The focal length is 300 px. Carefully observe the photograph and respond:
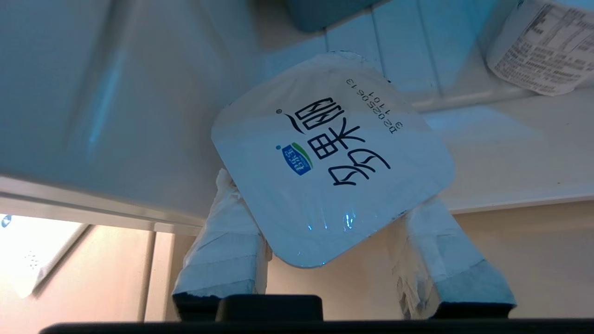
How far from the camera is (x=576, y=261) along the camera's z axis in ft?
0.58

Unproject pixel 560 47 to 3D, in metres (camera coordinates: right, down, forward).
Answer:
(0.108, -0.050, 0.123)

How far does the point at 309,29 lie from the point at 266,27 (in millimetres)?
32

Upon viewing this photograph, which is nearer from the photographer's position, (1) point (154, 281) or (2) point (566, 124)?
(2) point (566, 124)

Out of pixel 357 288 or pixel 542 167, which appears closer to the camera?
pixel 542 167

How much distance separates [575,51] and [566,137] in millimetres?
45

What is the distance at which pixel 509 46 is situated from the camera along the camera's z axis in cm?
13.7

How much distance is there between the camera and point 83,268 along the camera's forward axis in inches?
9.51

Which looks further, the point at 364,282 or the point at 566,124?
the point at 364,282

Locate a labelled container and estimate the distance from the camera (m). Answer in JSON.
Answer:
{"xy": [543, 46], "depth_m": 0.126}

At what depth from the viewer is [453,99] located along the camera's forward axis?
16.2 centimetres

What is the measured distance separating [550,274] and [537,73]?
0.12 m

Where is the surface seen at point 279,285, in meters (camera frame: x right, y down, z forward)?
(-0.013, 0.082, 0.208)

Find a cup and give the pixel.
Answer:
[332,158]

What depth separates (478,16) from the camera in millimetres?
169

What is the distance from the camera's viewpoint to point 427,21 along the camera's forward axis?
0.18 meters

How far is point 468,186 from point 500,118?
0.131 ft

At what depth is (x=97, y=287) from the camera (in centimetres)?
23.4

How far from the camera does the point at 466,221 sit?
0.19m
